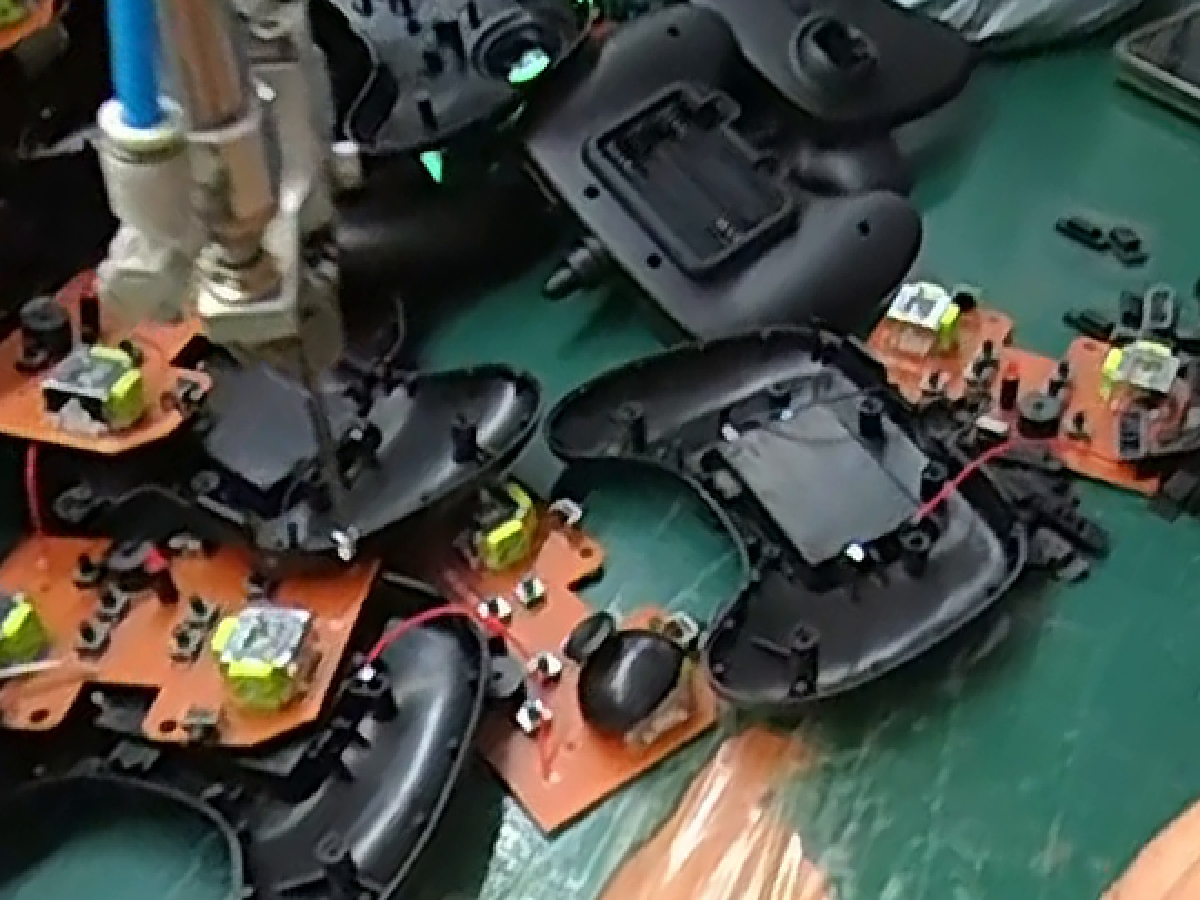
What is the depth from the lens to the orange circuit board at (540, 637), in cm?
34.9
